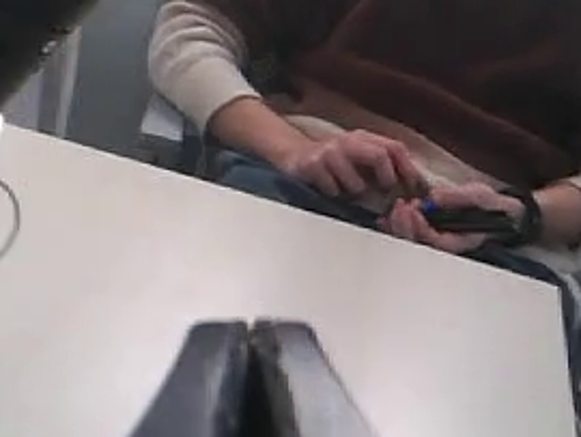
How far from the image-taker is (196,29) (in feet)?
4.255

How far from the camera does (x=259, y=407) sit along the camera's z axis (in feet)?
0.324

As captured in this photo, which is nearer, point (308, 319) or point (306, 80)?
point (308, 319)

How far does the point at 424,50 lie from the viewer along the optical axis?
4.128 feet

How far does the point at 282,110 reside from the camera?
130.0 centimetres

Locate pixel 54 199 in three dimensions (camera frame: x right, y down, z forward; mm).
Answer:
(-198, -16, 886)

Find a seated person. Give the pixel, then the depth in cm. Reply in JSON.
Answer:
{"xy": [470, 35], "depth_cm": 124.7}

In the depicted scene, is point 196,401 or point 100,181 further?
point 100,181

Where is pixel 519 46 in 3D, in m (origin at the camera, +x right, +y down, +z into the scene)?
(0.270, -0.203, 1.246)

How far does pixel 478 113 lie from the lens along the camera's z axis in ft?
4.116

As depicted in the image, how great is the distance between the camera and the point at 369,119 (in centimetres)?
126.4

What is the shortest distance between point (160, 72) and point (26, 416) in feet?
2.346

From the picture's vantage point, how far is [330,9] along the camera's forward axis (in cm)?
130.1

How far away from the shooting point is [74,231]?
0.845m

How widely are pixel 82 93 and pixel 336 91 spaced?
556 millimetres

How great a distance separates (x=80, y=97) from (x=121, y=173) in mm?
744

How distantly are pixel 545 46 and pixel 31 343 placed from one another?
2.535ft

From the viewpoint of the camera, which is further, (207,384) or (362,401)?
(362,401)
